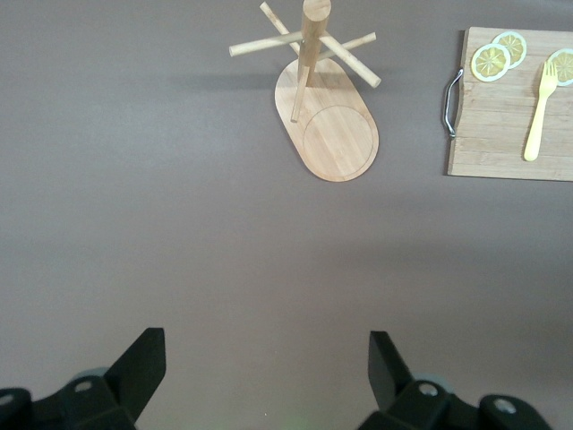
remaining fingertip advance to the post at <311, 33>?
Around 19.0 cm forward.

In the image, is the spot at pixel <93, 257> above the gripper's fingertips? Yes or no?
Yes.

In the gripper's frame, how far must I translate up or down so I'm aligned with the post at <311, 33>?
Go 22.6 cm up.

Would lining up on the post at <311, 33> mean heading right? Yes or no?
Yes

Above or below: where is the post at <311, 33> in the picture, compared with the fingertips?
In the picture, the post at <311, 33> is above the fingertips.

